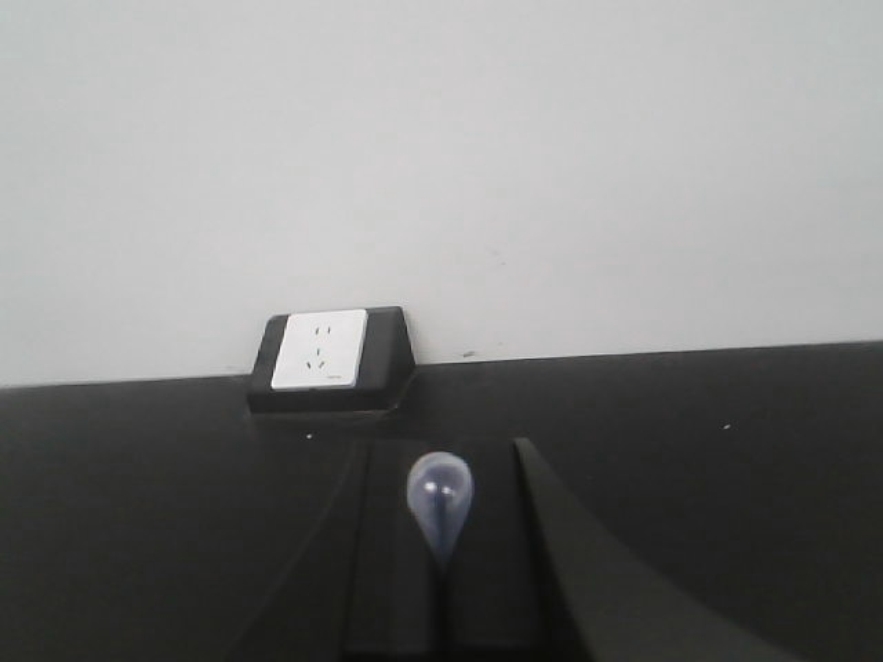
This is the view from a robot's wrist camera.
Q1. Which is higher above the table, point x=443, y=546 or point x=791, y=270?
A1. point x=443, y=546

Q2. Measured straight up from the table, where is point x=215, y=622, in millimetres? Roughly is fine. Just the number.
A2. 0

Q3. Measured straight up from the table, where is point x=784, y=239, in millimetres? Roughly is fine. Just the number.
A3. 97

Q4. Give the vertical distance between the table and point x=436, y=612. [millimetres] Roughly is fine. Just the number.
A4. 231

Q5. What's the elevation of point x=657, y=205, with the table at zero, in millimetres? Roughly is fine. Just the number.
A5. 138

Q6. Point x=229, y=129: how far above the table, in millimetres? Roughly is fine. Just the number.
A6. 256

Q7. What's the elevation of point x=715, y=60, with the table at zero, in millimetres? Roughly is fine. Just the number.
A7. 246

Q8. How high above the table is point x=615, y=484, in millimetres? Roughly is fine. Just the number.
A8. 0

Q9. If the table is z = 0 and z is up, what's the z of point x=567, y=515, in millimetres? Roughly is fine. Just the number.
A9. 231

